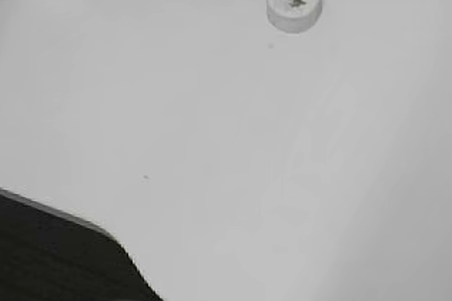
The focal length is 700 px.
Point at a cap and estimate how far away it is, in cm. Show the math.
Pixel: (294, 2)
Endpoints: (265, 5), (321, 5)
Apparent span = 321 - 265 = 56 px
Real span ~ 3.0 cm
Depth = focal length * real span / apparent span = 700 * 3.0 / 56 = 37.5 cm
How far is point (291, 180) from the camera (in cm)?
34.8
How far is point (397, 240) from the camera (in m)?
0.336
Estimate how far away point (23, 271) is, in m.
1.138
